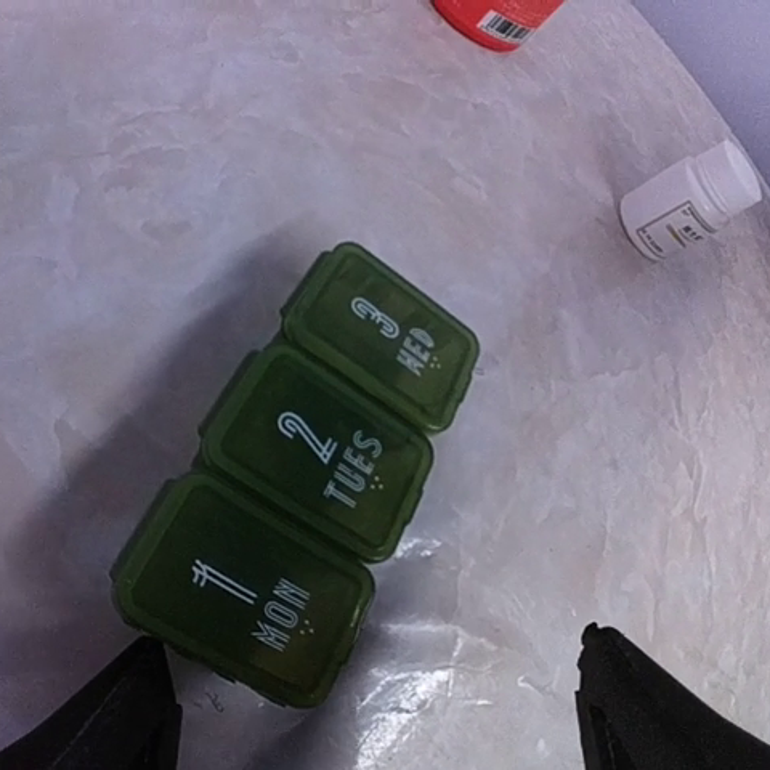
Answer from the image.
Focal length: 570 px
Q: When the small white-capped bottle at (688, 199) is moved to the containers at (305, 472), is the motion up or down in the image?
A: down
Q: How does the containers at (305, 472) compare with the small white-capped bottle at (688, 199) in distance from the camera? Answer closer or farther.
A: closer
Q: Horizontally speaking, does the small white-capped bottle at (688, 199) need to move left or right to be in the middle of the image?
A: left
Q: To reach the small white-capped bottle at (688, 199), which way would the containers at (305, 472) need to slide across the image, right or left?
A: right
